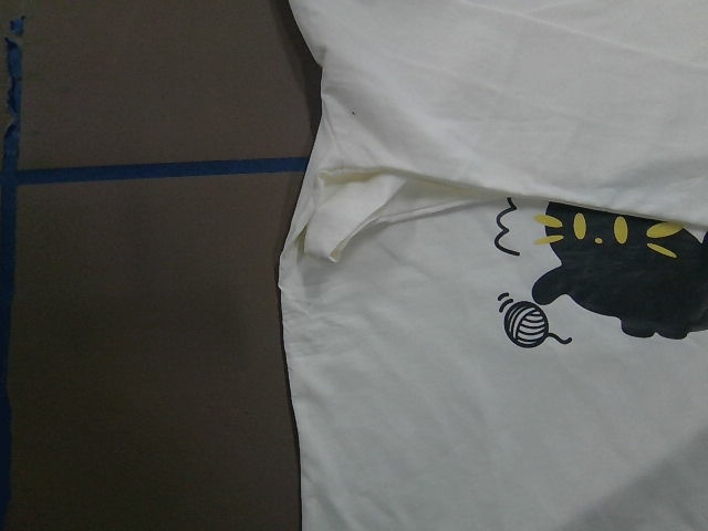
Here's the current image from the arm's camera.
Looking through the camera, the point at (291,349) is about 32.5 centimetres away.
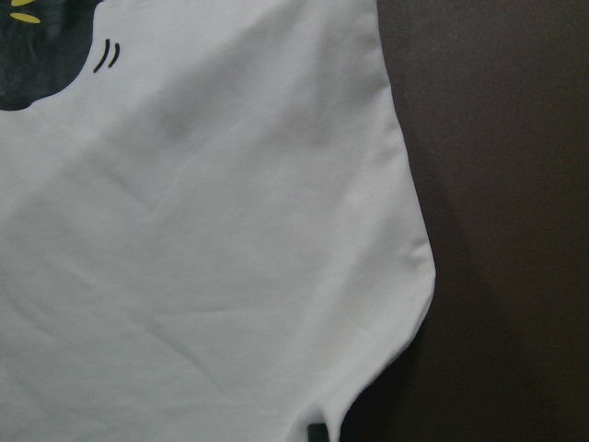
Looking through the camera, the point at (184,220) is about 22.6 centimetres away.
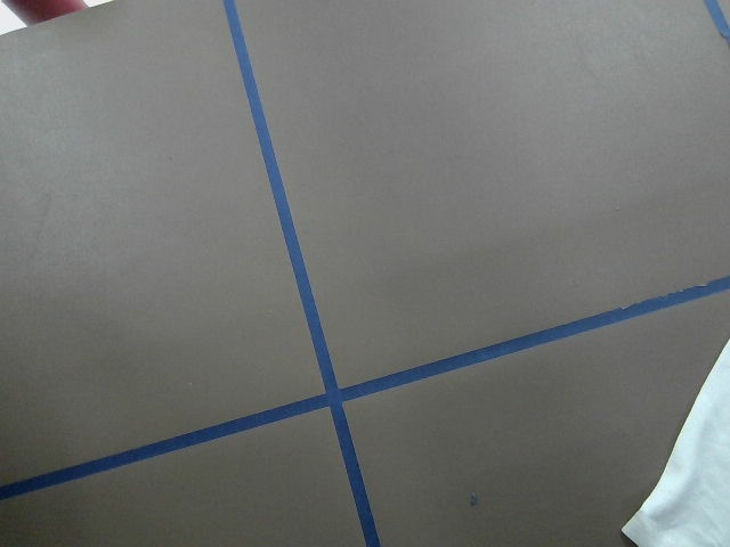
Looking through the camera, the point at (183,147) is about 45.1 centimetres away.
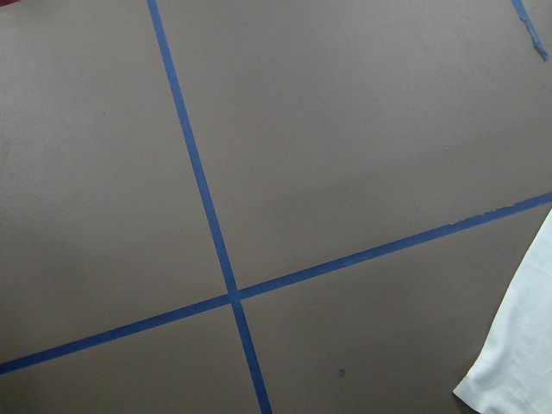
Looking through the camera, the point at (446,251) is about 40.4 centimetres away.
